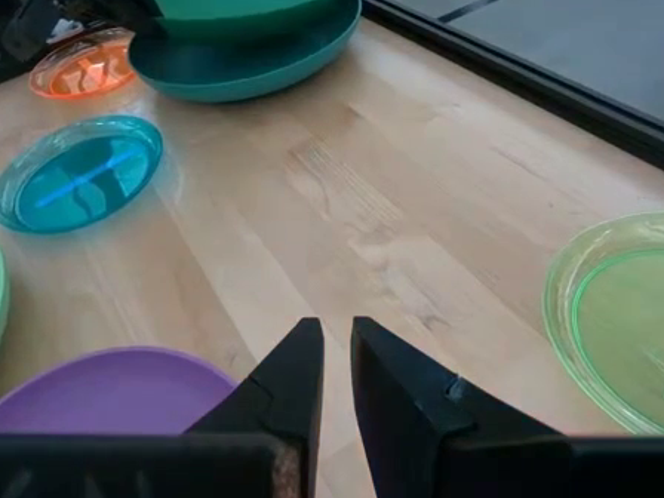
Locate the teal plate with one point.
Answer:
(255,70)

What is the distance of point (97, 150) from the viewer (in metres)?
0.428

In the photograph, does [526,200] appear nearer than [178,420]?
No

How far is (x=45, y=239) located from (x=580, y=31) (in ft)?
6.920

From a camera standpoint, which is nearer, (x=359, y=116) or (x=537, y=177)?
(x=537, y=177)

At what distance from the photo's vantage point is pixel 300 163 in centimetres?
38.3

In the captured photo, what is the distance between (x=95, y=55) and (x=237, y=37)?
0.228 meters

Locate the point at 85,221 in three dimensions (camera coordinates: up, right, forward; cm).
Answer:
(2.2, -19.4, 35.8)

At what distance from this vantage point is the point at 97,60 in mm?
551

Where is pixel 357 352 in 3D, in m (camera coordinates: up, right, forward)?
(-0.021, 0.005, 0.097)

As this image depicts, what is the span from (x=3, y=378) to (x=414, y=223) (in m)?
0.281

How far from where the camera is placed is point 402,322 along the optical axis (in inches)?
10.97

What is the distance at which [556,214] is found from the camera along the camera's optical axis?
12.61 inches

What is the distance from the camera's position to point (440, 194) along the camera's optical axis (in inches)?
13.50

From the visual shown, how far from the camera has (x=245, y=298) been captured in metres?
0.301

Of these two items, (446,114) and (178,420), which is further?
(446,114)

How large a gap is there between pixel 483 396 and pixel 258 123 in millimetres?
391

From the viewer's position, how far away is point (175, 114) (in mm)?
455
